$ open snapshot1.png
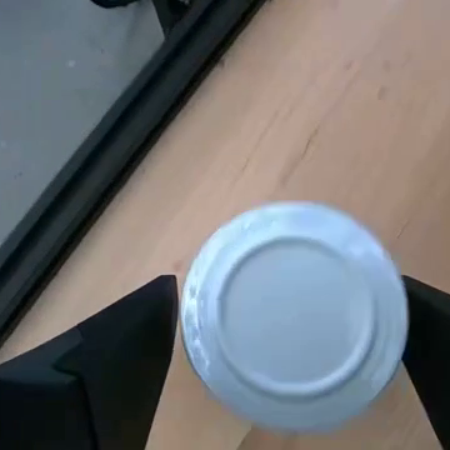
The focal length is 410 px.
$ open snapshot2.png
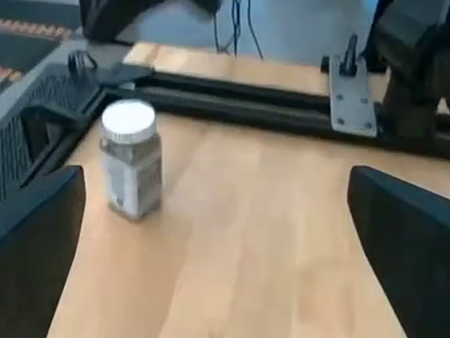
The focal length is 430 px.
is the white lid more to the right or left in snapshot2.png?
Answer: left
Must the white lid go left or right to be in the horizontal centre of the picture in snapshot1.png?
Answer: left
